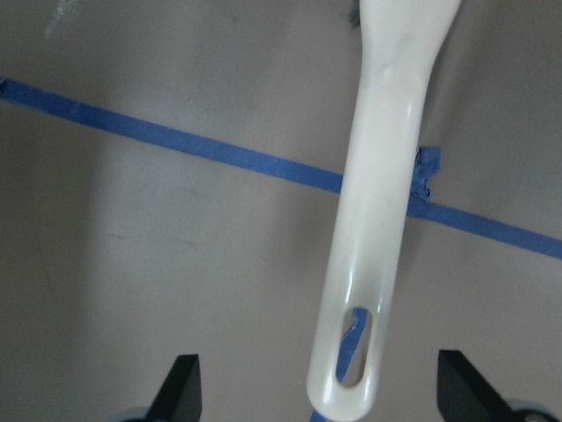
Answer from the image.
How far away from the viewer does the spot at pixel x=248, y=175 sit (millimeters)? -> 211 millimeters
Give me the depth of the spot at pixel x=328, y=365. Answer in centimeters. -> 18.7 centimeters
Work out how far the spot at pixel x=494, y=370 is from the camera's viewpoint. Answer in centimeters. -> 25.0 centimeters
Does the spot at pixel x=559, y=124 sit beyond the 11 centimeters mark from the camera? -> yes
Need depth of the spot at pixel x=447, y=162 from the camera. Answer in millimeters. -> 210 millimeters
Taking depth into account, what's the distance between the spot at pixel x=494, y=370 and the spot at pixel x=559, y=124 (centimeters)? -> 14.4 centimeters
